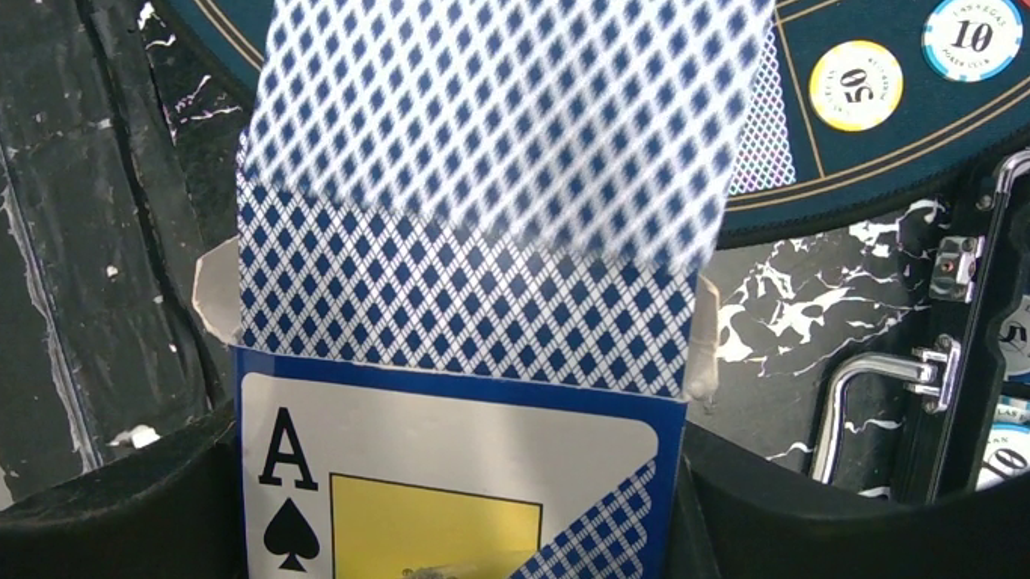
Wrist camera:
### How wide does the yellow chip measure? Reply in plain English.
Roughly 40 mm.

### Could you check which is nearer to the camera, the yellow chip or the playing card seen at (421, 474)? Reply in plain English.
The playing card is closer.

